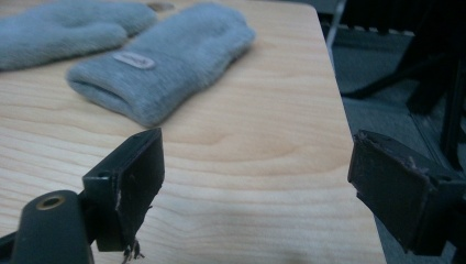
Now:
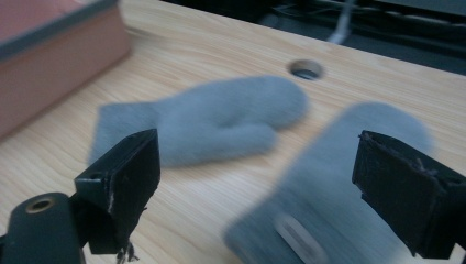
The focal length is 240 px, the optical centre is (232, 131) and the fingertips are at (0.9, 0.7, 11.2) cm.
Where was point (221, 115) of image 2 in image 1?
[67, 18]
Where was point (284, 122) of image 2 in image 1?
[132, 24]
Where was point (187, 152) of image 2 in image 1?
[31, 45]
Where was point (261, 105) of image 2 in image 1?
[109, 13]
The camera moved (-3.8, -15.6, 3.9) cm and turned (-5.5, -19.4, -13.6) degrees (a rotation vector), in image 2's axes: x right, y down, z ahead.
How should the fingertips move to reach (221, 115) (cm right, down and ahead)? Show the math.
Match in image 1: (67, 18)
Lens distortion: small
Corrected for the turn = (67, 18) rotated by (5.5, 19.4, 13.6) degrees = (191, -18)
Shift in y = -18 - 115 = -133 px
Pixels from centre = -18 - 131 = -149 px
Depth = (focal length × move down - pixels from centre × move ahead) / shift = (240 × (-15.6) - (-149) × 3.9) / (-133) = (-3744 - (-581.1)) / (-133) = -3162.9 / (-133) = 23.8 cm
Right of the camera = (x - centre x) × depth / focal length = (221 - 232) × 23.8 / 240 = -1.1 cm
Down from the camera = (y - centre y) × depth / focal length = (115 - 131) × 23.8 / 240 = -1.6 cm
From the fingertips = (right, down, depth) - fingertips = (-1.1, -1.6, 23.8) - (0.9, 0.7, 11.2) = (-2.0, -2.3, 12.6) cm
Is that point where the fingertips would close? no
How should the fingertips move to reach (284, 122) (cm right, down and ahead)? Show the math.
Match in image 1: (132, 24)
Lens distortion: small
Corrected for the turn = (132, 24) rotated by (5.5, 19.4, 13.6) degrees = (245, -8)
Shift in y = -8 - 122 = -130 px
Pixels from centre = -8 - 131 = -139 px
Depth = (focal length × move down - pixels from centre × move ahead) / shift = (240 × (-15.6) - (-139) × 3.9) / (-130) = (-3744 - (-542.1)) / (-130) = -3201.9 / (-130) = 24.6 cm
Right of the camera = (x - centre x) × depth / focal length = (284 - 232) × 24.6 / 240 = 5.3 cm
Down from the camera = (y - centre y) × depth / focal length = (122 - 131) × 24.6 / 240 = -0.9 cm
From the fingertips = (right, down, depth) - fingertips = (5.3, -0.9, 24.6) - (0.9, 0.7, 11.2) = (4.4, -1.6, 13.4) cm
Is that point where the fingertips would close? no
